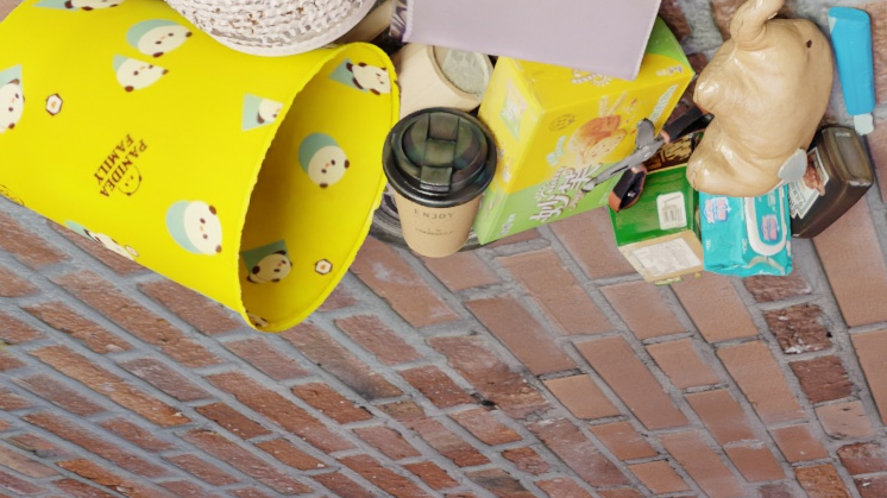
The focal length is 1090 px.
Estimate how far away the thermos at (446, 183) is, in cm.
91.5
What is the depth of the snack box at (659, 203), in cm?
108.5
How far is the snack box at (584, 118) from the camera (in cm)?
95.7
